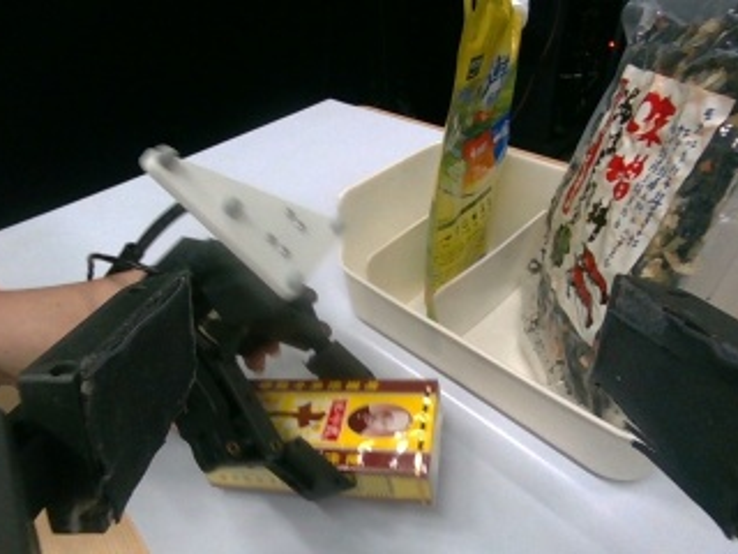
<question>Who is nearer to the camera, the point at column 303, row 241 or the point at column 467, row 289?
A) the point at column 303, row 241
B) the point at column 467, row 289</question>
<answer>A</answer>
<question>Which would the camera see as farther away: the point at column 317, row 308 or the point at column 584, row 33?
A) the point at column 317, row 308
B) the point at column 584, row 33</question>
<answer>B</answer>
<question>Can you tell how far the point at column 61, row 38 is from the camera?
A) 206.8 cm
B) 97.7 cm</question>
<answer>B</answer>
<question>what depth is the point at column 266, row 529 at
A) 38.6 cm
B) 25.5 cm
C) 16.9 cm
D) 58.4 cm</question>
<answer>B</answer>
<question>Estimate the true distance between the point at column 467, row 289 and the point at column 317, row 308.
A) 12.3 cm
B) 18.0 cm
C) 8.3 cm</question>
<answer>A</answer>
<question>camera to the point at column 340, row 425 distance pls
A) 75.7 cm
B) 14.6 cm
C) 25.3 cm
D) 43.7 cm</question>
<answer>C</answer>
